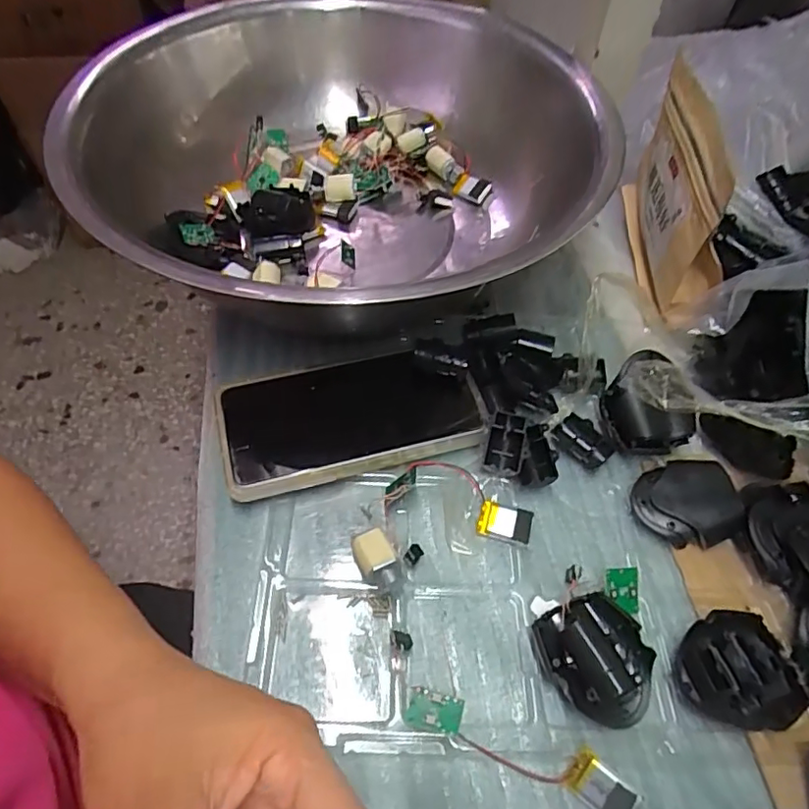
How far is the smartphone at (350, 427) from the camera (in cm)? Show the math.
Edge pixels: (221, 448), (471, 391)
True span across the line of sight ≈ 16.4 cm
Apparent span = √((471 − 221)² + (448 − 391)²) = 256 px
Focal length ≈ 560 px
Distance = focal length × true span / apparent span = 560 × 16.4 / 256 = 35.9 cm
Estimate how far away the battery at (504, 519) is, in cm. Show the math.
Edge pixels: (478, 516), (531, 529)
True span across the line of sight ≈ 3.2 cm
Apparent span = √((531 − 478)² + (529 − 516)²) = 55 px
Distance = focal length × true span / apparent span = 560 × 3.2 / 55 = 32.6 cm
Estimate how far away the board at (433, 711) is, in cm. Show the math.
Edge pixels: (406, 705), (462, 718)
True span across the line of sight ≈ 2.8 cm
Apparent span = √((462 − 406)² + (718 − 705)²) = 57 px
Distance = focal length × true span / apparent span = 560 × 2.8 / 57 = 27.5 cm
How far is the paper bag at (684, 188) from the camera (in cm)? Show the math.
Edge pixels: (691, 71), (660, 316)
True span across the line of sight ≈ 17.9 cm
Apparent span = √((691 − 660)² + (316 − 71)²) = 247 px
Distance = focal length × true span / apparent span = 560 × 17.9 / 247 = 40.6 cm
